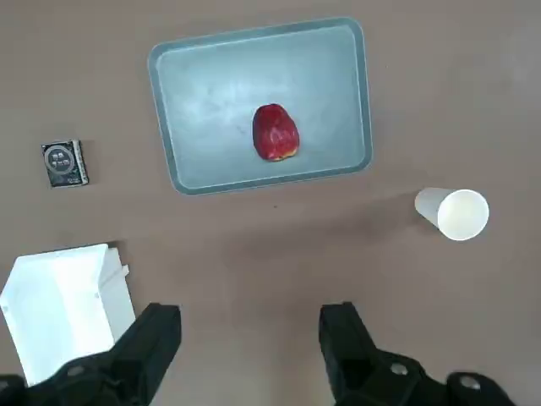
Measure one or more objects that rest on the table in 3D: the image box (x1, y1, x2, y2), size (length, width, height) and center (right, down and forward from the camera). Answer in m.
white paper cup: [415, 188, 489, 241]; [0.077, 0.076, 0.101]; [0.289, 0.009, 0.536] m

